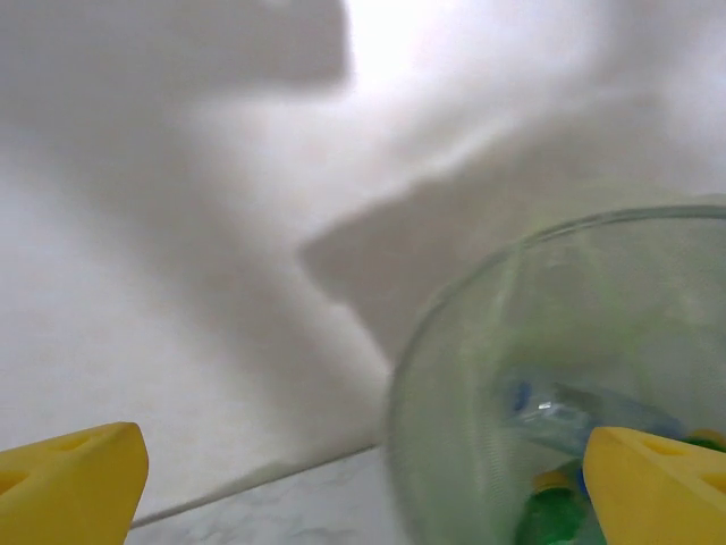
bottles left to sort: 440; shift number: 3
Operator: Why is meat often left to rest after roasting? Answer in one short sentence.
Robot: Resting helps the meat keep its juices when it is cut.
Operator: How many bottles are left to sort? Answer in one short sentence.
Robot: There are 440 bottles left to sort.
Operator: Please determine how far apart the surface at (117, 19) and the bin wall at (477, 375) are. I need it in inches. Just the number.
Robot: 12.7
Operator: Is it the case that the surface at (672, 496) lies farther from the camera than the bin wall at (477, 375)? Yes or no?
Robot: no
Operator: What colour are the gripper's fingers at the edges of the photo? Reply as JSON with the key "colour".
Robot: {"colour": "yellow"}
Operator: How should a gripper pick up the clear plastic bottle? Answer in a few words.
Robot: Gently, without crushing its sides.
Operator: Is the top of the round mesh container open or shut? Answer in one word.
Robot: Open
